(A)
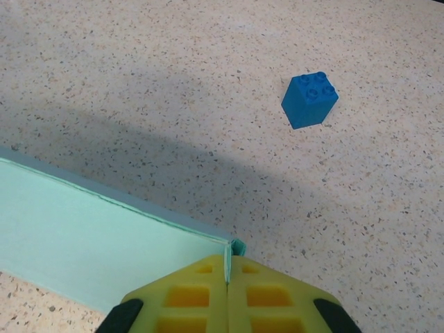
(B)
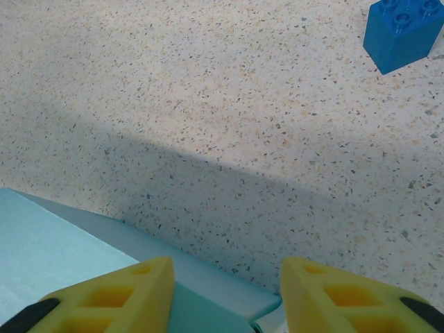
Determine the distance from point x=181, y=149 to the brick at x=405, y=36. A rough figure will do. 178 mm.
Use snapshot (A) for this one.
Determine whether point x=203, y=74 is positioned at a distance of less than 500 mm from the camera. Yes.
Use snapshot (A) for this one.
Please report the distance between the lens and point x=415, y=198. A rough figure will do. 240 mm.
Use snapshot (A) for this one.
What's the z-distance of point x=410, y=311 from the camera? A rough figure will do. 197 mm.
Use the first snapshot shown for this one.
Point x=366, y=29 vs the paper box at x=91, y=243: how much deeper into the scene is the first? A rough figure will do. 230 mm.
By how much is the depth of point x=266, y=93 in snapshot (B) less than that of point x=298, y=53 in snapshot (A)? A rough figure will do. 83 mm.
